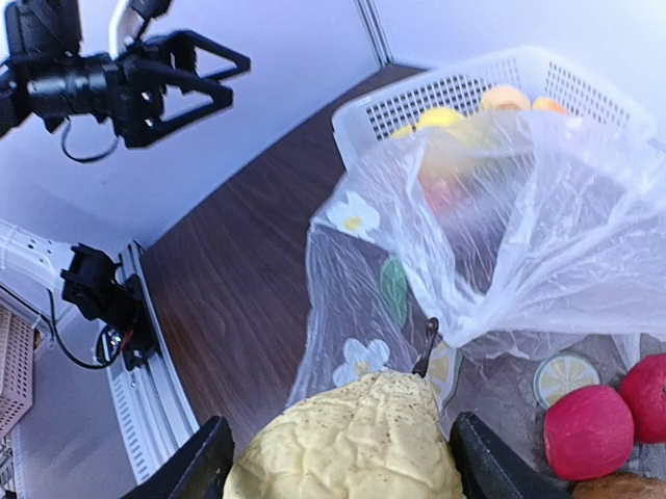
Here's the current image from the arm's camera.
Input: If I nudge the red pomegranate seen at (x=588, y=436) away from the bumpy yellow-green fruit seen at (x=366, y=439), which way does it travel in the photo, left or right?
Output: Right.
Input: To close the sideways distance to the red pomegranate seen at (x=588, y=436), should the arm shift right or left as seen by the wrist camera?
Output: Right.
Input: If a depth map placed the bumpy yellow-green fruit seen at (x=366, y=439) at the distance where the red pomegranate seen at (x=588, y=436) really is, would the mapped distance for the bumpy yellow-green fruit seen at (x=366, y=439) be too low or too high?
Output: Too high.
